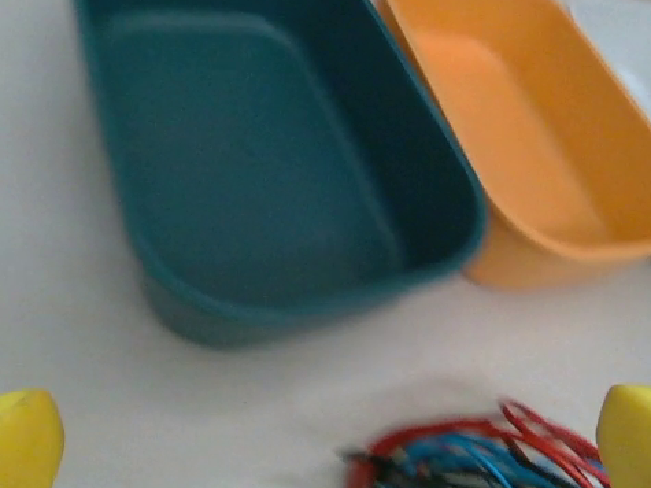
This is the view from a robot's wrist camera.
Question: If the gripper were moved 0.1 meters forward, would its fingertips pass beyond the teal bin at (298, 187)?
Answer: no

Question: one word, left or right: which side of the teal bin at (298, 187) is the orange bin at (590, 195) on in the picture?
Answer: right

